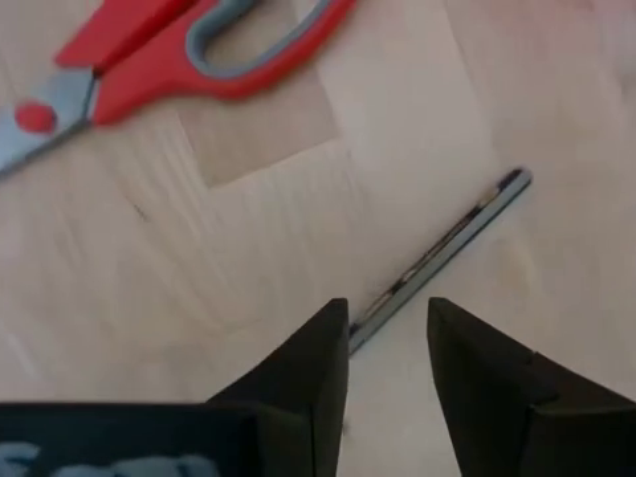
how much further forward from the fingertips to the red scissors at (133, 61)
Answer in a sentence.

The forward distance from the fingertips along the gripper's pointing direction to the red scissors at (133, 61) is 4.4 cm.

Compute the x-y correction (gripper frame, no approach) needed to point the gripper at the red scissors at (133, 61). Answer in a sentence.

Aligning the claw with the red scissors at (133, 61) in the gripper's own frame takes 7.5 cm left and 6.1 cm up.

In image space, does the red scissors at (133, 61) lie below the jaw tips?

No.

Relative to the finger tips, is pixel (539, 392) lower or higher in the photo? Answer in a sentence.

Pixel (539, 392) is lower in the photo.

